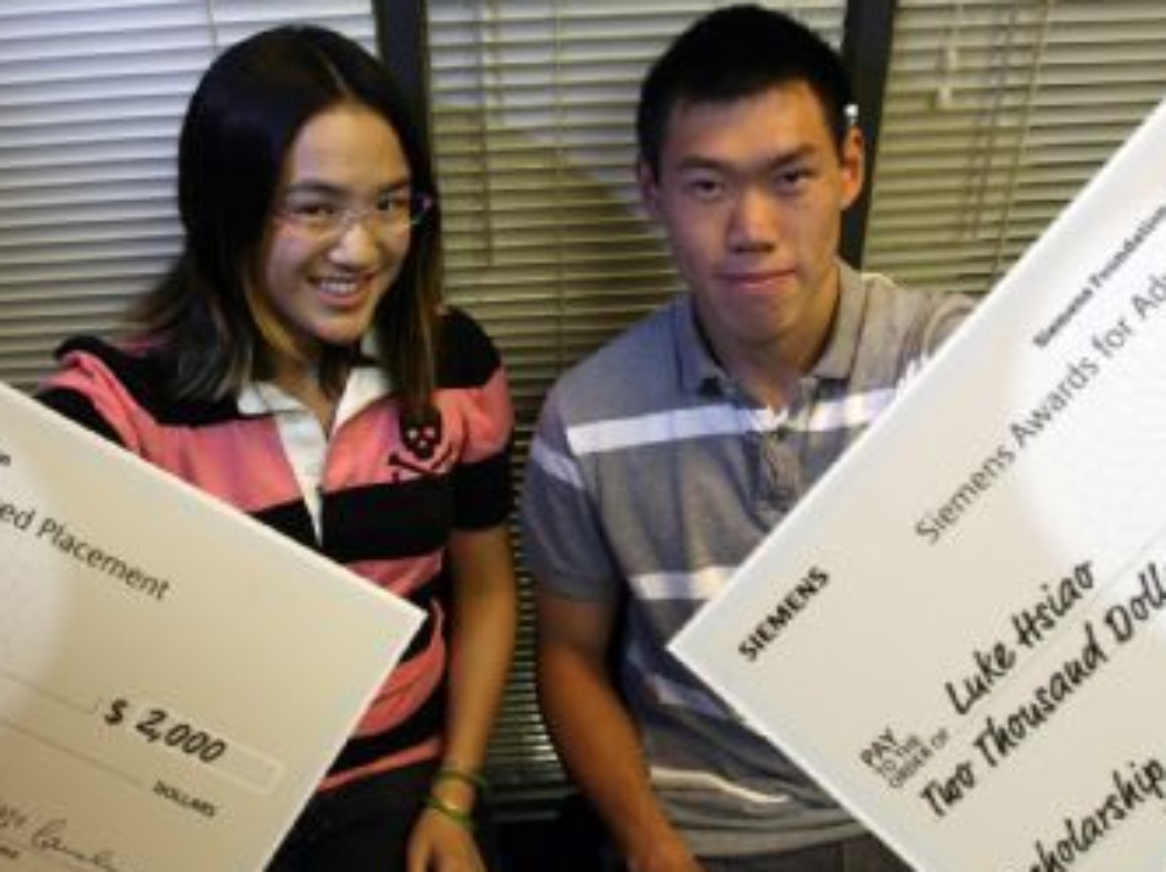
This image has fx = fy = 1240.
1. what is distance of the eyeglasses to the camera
about 97.5 centimeters
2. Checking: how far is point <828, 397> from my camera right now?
about 104.8 centimeters
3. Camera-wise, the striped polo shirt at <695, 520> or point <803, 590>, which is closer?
point <803, 590>
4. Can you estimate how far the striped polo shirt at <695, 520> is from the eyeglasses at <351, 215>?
about 38.3 centimeters
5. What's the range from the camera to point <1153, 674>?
about 75.9 centimeters
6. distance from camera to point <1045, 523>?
about 74.7 centimeters
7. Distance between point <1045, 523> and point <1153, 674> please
about 11.8 centimeters
